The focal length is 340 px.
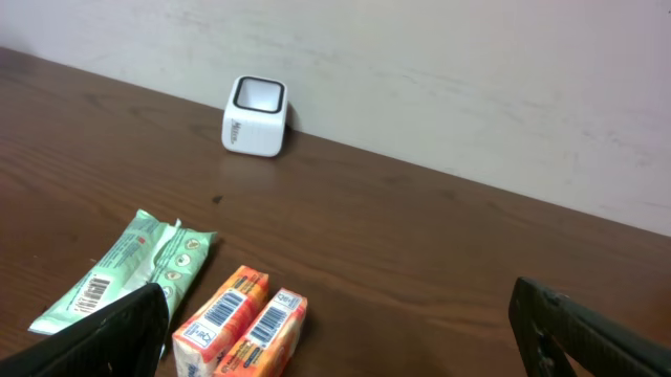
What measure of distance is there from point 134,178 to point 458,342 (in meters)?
0.39

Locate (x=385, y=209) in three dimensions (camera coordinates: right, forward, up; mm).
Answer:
(72, 463, -31)

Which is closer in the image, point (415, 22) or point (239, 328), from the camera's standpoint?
point (239, 328)

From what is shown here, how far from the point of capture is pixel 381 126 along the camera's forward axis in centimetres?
59.6

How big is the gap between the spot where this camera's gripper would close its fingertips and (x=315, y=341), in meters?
0.20

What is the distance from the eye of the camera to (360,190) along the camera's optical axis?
49.4 centimetres

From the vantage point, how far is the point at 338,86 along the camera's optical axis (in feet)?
1.90

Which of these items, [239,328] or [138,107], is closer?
[239,328]

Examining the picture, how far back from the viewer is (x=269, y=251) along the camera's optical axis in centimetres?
34.8

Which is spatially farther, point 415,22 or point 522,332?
point 415,22

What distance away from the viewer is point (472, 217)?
49.6 cm

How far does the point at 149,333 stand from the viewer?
0.09m

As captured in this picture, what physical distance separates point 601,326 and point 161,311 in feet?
0.34

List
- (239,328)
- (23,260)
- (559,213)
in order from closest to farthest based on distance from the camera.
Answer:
(239,328), (23,260), (559,213)

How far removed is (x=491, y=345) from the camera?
0.31 metres

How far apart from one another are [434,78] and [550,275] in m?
0.33

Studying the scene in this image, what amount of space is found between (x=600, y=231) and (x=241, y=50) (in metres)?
0.66

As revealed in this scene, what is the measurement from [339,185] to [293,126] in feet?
0.65

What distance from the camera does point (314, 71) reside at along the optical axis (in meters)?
0.58

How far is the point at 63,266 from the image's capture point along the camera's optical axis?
11.11 inches

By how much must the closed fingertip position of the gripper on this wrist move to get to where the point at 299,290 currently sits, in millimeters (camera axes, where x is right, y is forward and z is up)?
(-30, 218, -61)

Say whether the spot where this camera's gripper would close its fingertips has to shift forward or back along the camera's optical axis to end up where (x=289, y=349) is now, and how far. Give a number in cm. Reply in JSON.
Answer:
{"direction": "forward", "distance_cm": 13.7}

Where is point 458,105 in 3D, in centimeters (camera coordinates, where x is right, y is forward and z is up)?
(20.6, 55.2, 13.3)

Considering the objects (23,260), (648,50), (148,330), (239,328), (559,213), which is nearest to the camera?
(148,330)

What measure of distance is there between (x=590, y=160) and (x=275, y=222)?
0.52 m

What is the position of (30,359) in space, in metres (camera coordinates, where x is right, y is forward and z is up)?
(-0.052, 0.059, -0.030)

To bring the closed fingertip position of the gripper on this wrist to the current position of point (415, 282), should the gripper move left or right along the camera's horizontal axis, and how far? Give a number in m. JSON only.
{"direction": "right", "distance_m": 0.087}
